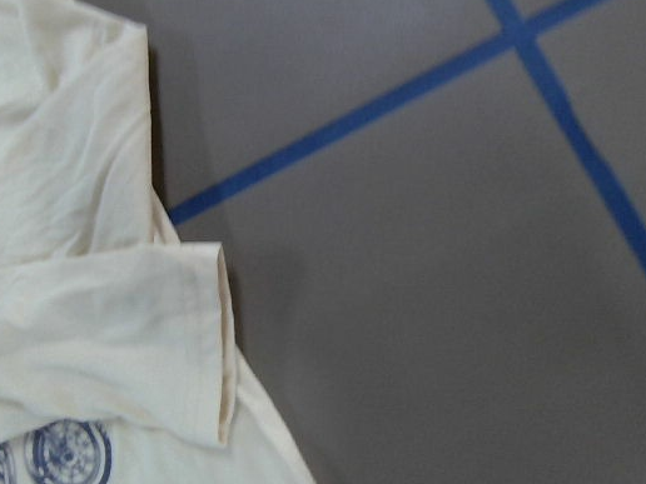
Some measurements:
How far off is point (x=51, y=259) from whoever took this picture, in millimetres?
302 mm
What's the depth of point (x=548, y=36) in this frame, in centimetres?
26.1 cm
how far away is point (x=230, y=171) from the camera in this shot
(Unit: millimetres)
290 mm
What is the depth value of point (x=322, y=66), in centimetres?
28.2 cm
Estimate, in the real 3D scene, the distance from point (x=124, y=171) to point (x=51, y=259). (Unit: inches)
2.6 in
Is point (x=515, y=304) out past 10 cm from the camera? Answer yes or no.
Yes
